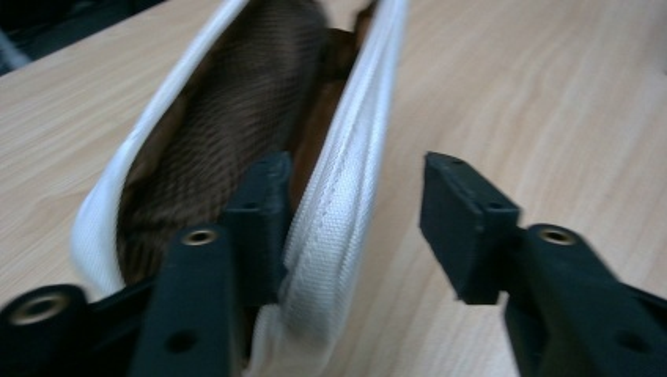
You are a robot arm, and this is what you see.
viewer distance to the surface at <206, 14>	355 millimetres
the surface at <389, 344> distance from lens	161 millimetres
the surface at <169, 33> z-depth	334 millimetres
lens-to-surface at <523, 47> distance	303 millimetres
depth reading for the surface at <151, 44>	323 millimetres
